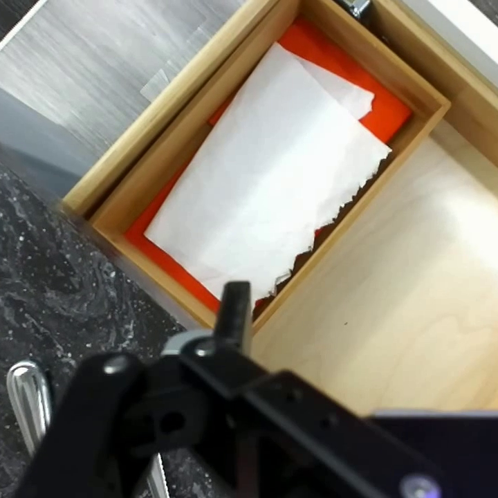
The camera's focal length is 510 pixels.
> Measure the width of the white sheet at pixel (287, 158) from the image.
Around 12cm across.
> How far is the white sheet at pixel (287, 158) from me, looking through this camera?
Maybe 43cm.
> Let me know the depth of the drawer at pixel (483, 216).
Roughly 45cm.
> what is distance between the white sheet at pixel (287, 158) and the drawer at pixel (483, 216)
About 18cm.
